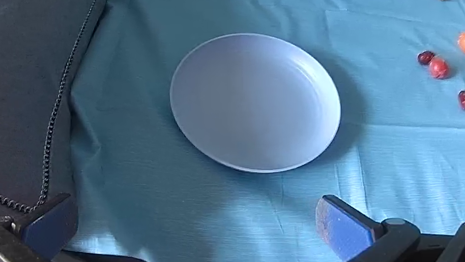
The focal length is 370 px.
Looking at the plate, how wide is it? Answer in cm. Around 19.7cm, I'd say.
The blue cloth at (405, 154) and the red fruit at (437, 68): which of them is farther from the lens? It would be the red fruit.
